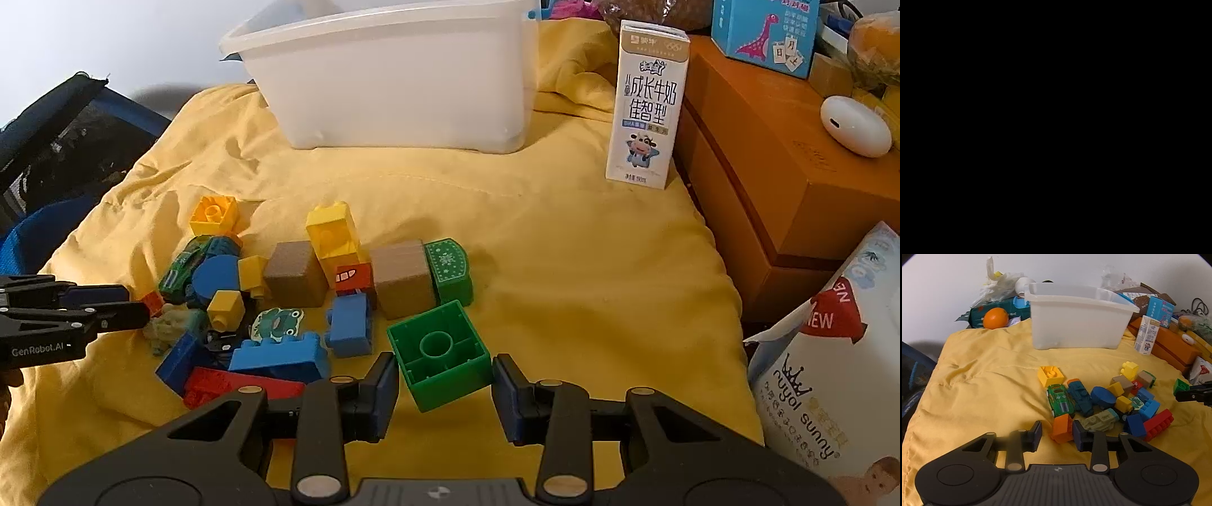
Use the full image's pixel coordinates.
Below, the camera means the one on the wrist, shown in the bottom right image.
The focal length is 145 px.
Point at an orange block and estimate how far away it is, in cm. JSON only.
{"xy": [1062, 431], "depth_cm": 15.2}
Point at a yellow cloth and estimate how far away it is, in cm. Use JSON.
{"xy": [983, 374], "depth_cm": 23.5}
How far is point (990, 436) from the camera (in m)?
0.088
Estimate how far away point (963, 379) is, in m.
0.221
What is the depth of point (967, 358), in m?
0.270
